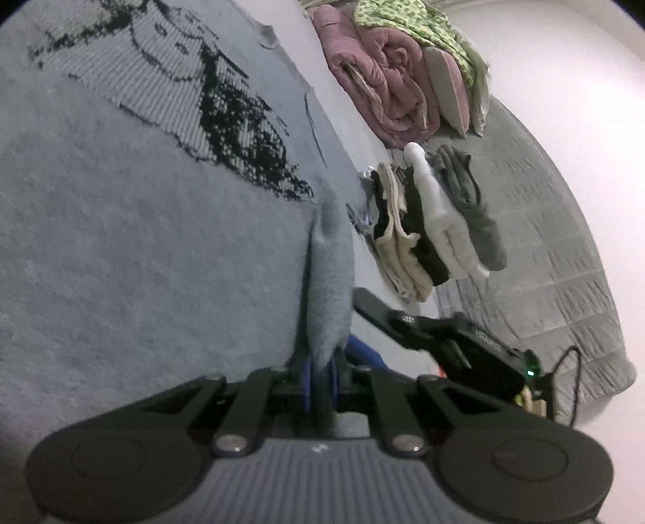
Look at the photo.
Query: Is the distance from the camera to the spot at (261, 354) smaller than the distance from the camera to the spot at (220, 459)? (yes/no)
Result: No
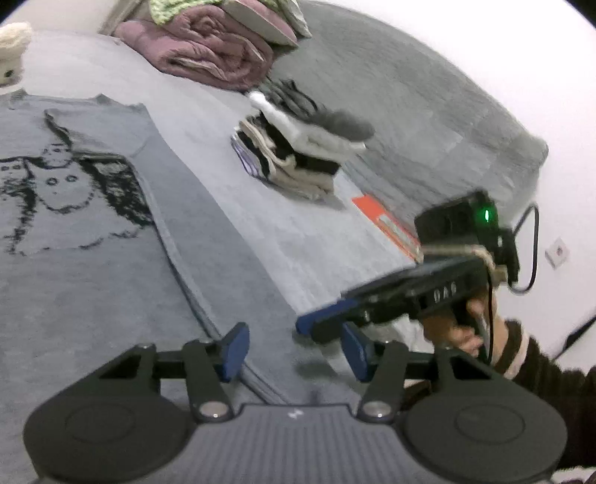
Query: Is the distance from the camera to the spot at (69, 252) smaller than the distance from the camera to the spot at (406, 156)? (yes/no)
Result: Yes
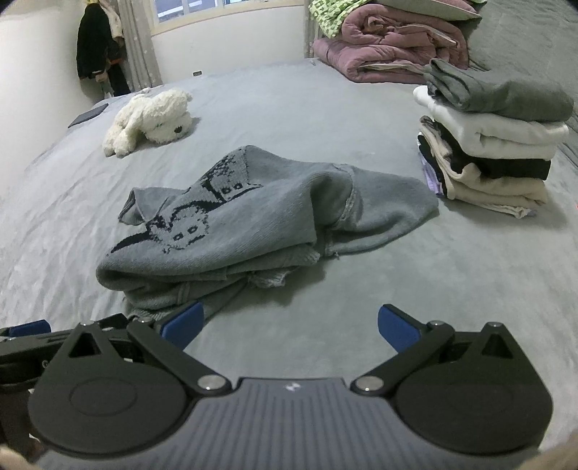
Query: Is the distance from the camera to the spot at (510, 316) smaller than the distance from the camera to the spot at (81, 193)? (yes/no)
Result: Yes
